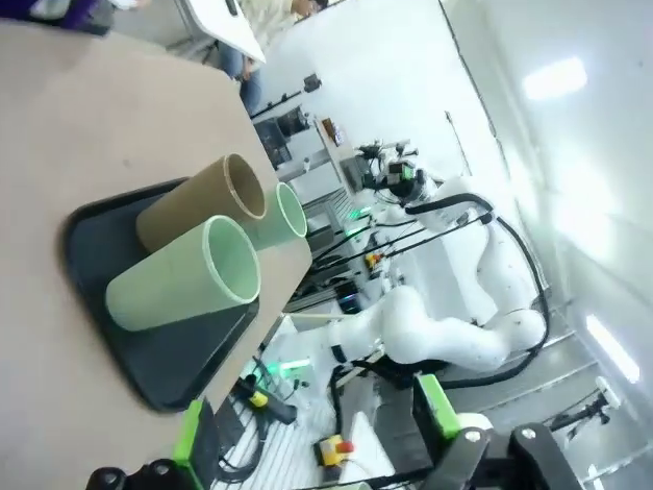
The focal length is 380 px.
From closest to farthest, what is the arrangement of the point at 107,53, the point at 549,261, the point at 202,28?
the point at 107,53
the point at 202,28
the point at 549,261

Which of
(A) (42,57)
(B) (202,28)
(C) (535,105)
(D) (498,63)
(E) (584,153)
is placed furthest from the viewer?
(D) (498,63)

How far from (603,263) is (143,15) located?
435.4 centimetres

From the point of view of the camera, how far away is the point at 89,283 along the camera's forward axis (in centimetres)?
34.0

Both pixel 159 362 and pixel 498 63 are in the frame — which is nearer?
pixel 159 362

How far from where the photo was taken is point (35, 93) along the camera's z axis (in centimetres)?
32.5

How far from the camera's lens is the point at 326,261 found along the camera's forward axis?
7.629ft

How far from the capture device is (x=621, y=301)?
8.725 ft

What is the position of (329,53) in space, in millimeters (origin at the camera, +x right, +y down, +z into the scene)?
(31, -1602, 2897)

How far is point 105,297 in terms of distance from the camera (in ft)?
1.168

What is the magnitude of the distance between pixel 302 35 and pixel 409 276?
7.107 ft

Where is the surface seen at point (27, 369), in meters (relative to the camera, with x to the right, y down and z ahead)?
(-0.255, 0.105, 0.237)

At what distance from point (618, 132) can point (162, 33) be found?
3.460 meters

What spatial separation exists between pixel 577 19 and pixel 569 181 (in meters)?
1.557

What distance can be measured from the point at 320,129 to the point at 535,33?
2188 millimetres

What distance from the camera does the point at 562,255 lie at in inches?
140.41

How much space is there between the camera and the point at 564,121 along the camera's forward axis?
2.710 m

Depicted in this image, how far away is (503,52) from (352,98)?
67.13 inches

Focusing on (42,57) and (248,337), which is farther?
(248,337)

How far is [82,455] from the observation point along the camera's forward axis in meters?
0.251

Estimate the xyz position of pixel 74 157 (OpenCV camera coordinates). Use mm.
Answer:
(-299, -105, 372)

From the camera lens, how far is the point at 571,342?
3407 mm
